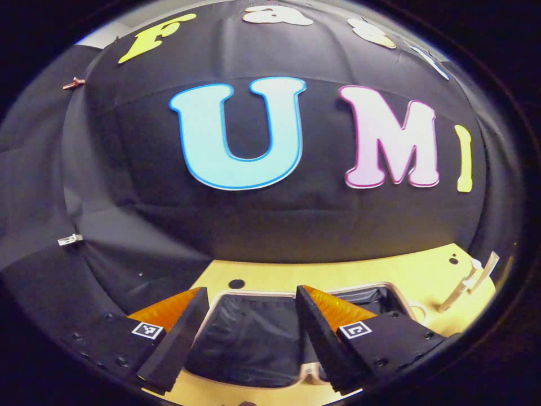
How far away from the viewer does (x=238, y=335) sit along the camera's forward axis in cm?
29.6

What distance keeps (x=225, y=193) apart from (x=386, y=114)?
1.701 ft

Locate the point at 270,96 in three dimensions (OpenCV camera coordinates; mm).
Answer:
(8, -287, 362)

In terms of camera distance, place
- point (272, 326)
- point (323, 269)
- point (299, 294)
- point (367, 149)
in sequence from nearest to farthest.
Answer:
point (299, 294) < point (272, 326) < point (367, 149) < point (323, 269)

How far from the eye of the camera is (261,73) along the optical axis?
342mm

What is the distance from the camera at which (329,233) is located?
1.677 feet

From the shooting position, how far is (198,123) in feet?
1.235

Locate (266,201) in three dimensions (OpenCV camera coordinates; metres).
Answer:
(-0.009, -0.006, 0.456)

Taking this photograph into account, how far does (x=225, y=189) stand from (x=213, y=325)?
388 mm

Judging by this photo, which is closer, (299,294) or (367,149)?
(299,294)

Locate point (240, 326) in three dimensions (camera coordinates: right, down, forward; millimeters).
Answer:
(-59, 324, 323)

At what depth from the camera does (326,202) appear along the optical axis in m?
0.459

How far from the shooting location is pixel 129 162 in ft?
1.362

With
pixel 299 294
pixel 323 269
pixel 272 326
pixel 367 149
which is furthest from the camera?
pixel 323 269

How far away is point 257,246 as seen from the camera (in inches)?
21.79

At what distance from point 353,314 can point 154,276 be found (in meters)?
0.677

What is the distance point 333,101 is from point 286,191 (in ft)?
0.961

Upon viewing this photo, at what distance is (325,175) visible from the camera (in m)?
0.427

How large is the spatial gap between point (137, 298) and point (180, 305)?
61.7cm

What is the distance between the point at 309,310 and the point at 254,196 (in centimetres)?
37.0

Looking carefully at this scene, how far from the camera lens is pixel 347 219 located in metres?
0.484

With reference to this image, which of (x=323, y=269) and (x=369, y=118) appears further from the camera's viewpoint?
(x=323, y=269)

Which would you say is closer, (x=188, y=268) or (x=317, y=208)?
(x=317, y=208)
